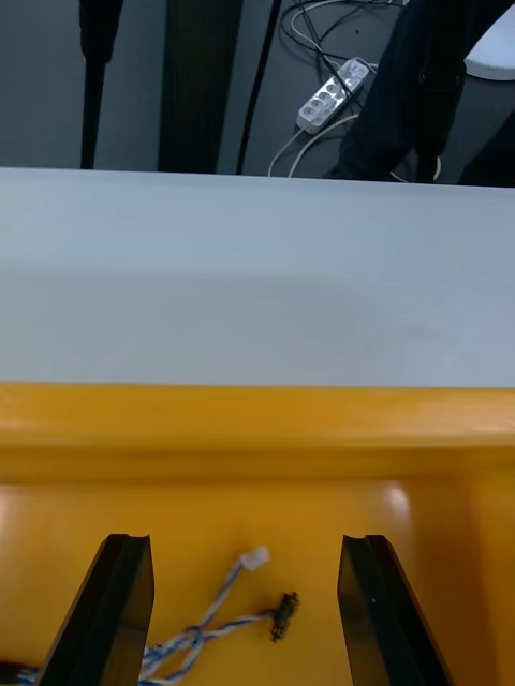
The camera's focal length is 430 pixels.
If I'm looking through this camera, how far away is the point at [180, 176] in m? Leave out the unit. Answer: 0.206
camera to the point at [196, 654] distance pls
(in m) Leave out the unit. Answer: 0.133
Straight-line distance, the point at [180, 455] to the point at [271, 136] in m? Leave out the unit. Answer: 1.265
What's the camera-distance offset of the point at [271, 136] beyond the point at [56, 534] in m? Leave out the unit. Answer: 1.063
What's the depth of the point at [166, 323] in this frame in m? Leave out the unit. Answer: 0.180
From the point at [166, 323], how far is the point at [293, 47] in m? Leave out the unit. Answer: 1.497
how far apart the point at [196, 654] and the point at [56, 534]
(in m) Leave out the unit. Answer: 0.060
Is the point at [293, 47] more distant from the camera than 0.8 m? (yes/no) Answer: Yes
